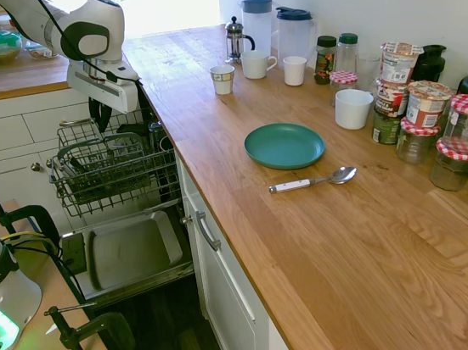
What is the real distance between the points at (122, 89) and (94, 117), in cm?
15.7
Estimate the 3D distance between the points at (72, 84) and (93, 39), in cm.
22.2
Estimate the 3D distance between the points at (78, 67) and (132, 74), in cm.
14.3
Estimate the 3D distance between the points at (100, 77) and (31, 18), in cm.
17.4
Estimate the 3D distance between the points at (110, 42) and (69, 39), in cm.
10.7
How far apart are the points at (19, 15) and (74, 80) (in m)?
0.204
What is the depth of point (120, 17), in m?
0.760
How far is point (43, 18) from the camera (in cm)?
67.9
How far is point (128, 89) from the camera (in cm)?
81.8
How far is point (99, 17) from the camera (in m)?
0.721
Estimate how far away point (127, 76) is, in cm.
80.9
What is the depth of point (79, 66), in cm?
83.6
